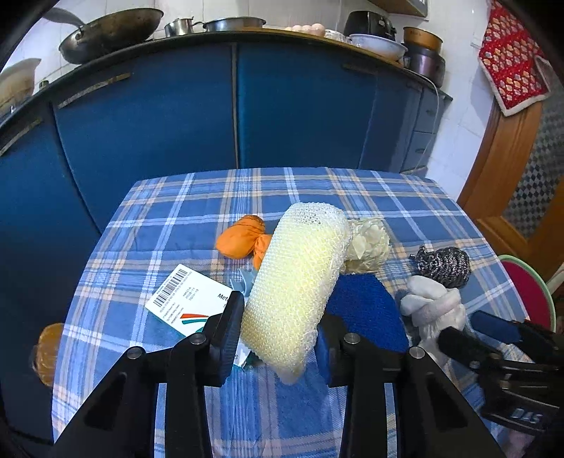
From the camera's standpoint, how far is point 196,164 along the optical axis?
44.0cm

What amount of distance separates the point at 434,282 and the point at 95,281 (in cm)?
32.2

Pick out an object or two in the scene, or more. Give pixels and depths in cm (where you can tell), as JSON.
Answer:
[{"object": "wooden door", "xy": [511, 158]}, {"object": "white barcode box", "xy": [183, 299], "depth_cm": 14.8}, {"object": "pale yellow mesh sponge", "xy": [299, 278]}]

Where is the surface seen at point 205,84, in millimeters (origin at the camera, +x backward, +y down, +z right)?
(-329, -308, -141)

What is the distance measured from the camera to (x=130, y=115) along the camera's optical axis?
28.8 cm

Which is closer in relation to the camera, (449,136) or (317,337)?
(317,337)

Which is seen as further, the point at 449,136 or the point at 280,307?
the point at 449,136

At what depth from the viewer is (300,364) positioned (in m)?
0.09

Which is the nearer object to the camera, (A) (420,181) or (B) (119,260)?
(B) (119,260)

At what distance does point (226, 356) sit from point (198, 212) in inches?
8.23

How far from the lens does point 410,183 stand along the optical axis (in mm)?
327

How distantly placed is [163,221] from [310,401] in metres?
0.24

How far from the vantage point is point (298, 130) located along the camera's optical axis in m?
0.52

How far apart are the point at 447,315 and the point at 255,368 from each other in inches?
5.64

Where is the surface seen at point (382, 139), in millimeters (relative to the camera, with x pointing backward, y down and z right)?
(-716, -396, 414)

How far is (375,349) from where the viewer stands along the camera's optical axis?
6.9 cm

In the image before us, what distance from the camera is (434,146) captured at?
100.4 cm

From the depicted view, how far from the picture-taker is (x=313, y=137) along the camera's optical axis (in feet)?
1.83
